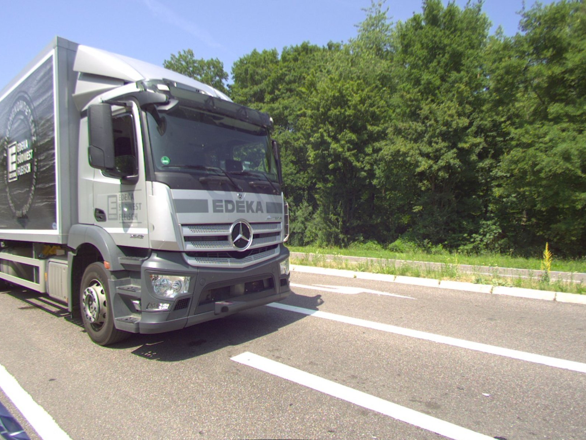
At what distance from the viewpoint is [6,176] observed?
6194 mm

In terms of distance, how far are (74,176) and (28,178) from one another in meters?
1.20

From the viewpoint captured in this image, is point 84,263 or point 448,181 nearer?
point 84,263

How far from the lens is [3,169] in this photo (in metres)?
6.41

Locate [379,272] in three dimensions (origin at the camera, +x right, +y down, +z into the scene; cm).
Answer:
(212, 126, 908)

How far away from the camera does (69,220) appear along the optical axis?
193 inches

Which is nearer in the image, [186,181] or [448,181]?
[186,181]

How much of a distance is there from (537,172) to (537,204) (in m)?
1.67

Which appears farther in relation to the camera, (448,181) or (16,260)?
(448,181)

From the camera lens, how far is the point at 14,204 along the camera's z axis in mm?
5873

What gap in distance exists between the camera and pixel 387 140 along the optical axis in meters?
26.8

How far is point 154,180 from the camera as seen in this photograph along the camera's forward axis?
12.4ft

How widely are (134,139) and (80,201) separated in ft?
4.26

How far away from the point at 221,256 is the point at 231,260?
6.6 inches

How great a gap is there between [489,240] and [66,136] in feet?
78.6

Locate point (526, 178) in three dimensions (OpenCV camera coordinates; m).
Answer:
(13.12, -2.25, 21.19)

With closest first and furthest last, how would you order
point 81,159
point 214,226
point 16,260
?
point 214,226
point 81,159
point 16,260

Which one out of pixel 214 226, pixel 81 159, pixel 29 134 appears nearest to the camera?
pixel 214 226

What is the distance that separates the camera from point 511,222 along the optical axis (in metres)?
23.0

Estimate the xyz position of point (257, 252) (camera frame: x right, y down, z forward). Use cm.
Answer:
(-47, 41, 481)

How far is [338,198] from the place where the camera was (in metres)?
27.1

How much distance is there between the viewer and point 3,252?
7.06m

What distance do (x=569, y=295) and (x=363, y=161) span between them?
1896 cm
